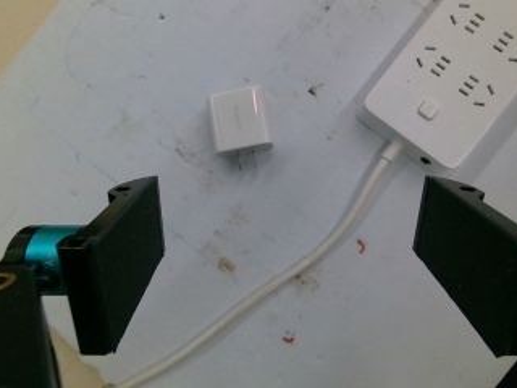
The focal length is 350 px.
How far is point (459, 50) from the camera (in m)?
0.261
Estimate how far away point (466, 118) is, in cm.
25.7
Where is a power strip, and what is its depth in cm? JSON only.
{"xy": [461, 68], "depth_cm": 26.0}
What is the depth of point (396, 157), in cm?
28.7
